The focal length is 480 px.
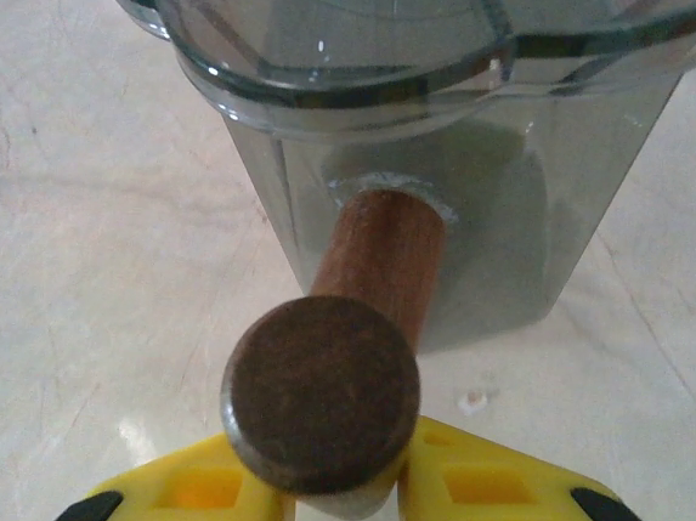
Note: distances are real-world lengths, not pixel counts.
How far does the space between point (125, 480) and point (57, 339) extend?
11.3 cm

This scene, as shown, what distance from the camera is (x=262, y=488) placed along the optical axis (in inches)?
2.51

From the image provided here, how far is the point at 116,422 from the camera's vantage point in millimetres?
141

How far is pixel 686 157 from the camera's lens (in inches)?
5.94

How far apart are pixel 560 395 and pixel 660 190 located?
72 mm

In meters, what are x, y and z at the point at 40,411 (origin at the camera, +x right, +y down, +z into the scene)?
(-0.097, 0.048, 0.146)

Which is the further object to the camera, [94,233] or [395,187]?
[94,233]

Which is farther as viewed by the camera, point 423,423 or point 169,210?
point 169,210

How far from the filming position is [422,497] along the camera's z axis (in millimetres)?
63

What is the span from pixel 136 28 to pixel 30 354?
0.516 ft

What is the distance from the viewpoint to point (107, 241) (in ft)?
0.56

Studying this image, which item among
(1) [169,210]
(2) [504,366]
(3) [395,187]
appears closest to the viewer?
(3) [395,187]

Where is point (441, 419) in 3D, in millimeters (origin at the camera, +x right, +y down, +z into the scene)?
(25, 43, 128)

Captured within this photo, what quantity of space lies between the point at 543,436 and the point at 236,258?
0.347ft

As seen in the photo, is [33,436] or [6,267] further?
[6,267]

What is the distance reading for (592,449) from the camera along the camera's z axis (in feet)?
0.39

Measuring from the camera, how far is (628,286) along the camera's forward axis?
13.6 cm

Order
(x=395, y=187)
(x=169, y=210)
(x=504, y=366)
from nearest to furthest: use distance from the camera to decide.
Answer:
(x=395, y=187) < (x=504, y=366) < (x=169, y=210)

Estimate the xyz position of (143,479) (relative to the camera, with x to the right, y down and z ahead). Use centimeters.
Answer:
(-2.9, 3.1, 6.6)

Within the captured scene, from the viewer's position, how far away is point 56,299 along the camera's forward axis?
164 mm

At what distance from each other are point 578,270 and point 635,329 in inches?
0.85

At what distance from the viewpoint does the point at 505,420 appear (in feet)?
0.41

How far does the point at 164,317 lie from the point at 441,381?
90 mm
